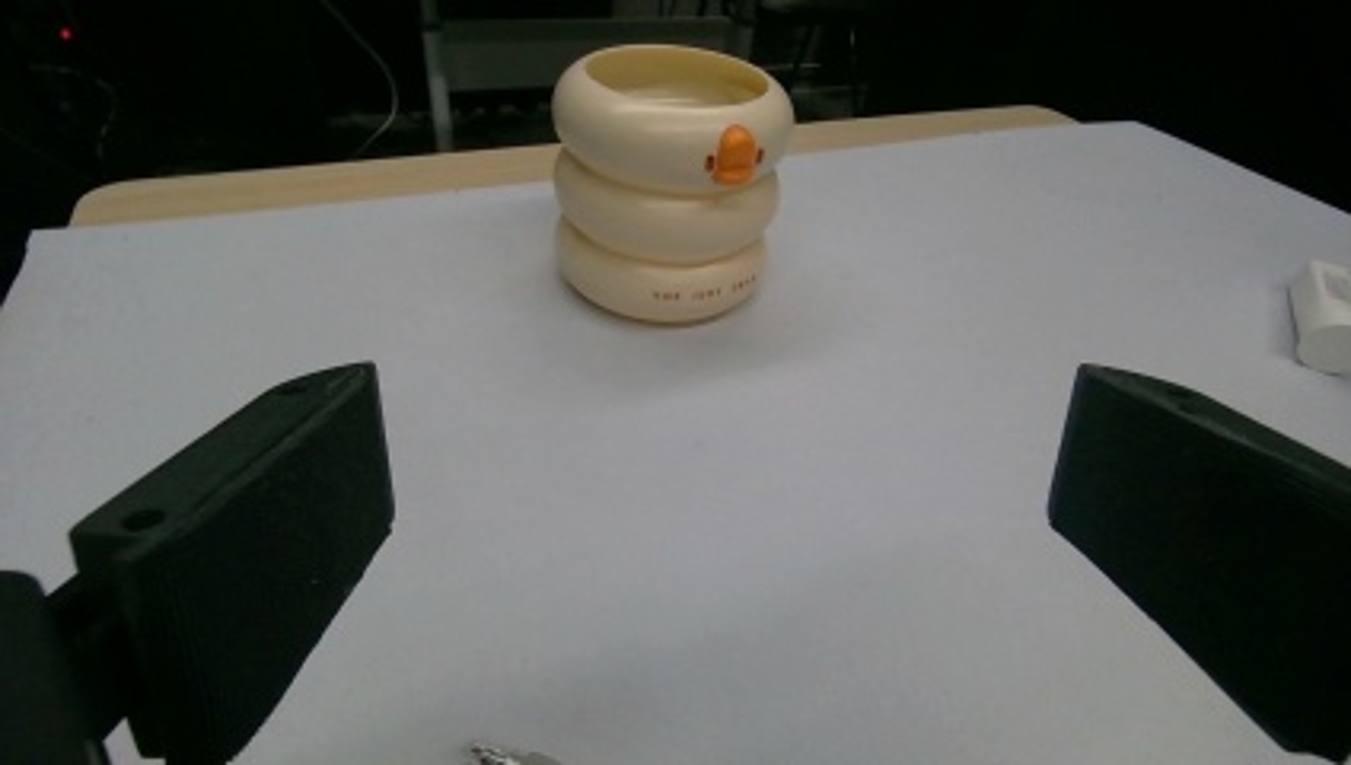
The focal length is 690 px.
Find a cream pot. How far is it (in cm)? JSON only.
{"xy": [670, 164], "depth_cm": 26.5}
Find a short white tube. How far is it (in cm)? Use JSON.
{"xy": [1323, 313], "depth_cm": 34.7}
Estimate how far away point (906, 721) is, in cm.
19.4
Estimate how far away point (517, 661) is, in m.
0.19
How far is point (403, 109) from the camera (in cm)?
165.6
